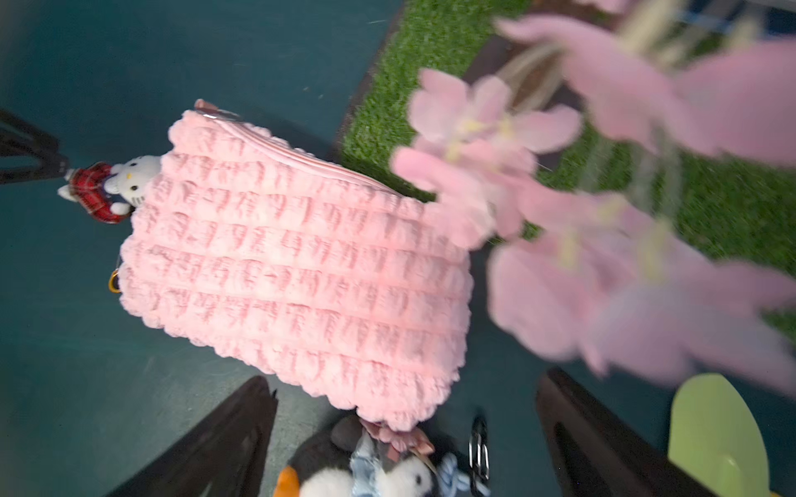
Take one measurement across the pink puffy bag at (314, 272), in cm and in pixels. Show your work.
Real size ≈ 28.0 cm
Edge pixels: (145, 200), (465, 338)
Size in pixels = √((465 - 145)² + (338 - 200)²) = 348 px
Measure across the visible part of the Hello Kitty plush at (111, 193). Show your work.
Real size ≈ 5.9 cm
Edge pixels: (107, 163), (115, 223)
Size in pixels = √((115 - 107)² + (223 - 163)²) = 61 px
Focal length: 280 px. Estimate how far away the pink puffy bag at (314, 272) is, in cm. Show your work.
Depth = focal length · real size / size in pixels = 280 · 28.0 / 348 = 22.5 cm
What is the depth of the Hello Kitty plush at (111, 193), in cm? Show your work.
Depth = focal length · real size / size in pixels = 280 · 5.9 / 61 = 27.1 cm
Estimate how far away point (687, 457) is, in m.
0.23
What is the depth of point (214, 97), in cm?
34.9
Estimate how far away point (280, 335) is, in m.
0.21
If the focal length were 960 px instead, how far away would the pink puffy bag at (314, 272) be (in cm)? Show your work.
Depth = focal length · real size / size in pixels = 960 · 28.0 / 348 = 77.2 cm
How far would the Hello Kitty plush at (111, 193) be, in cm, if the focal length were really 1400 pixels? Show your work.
Depth = focal length · real size / size in pixels = 1400 · 5.9 / 61 = 135.4 cm
